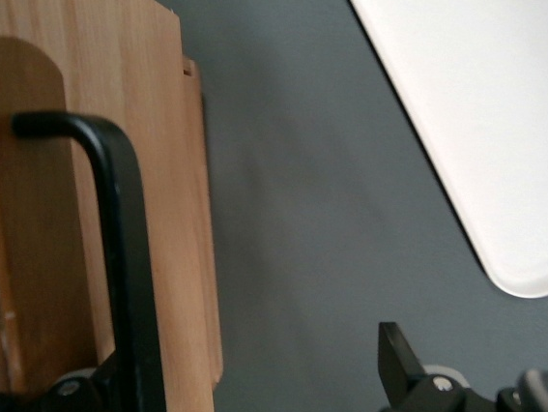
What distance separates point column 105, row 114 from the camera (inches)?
approximately 5.9 inches
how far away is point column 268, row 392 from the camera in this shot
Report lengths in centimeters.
approximately 41.2 centimeters
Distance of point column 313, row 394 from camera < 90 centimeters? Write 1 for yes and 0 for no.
1
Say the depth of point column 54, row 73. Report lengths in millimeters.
approximately 127 millimeters
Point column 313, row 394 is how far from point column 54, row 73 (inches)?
approximately 15.2 inches
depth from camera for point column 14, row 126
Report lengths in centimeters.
approximately 11.0 centimeters
